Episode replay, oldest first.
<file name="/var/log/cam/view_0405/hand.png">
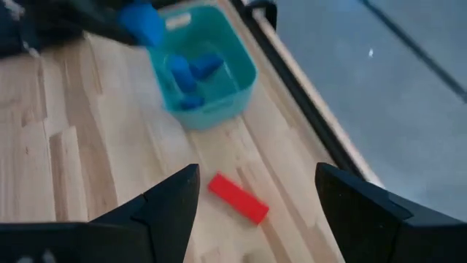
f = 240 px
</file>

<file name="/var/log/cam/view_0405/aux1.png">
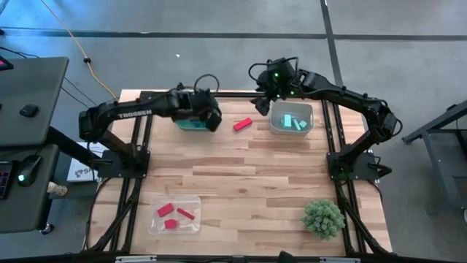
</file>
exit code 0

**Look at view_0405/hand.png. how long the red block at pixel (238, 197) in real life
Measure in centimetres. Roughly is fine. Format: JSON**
{"answer_cm": 9}

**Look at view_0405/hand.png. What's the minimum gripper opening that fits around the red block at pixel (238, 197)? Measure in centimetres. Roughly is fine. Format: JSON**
{"answer_cm": 3}

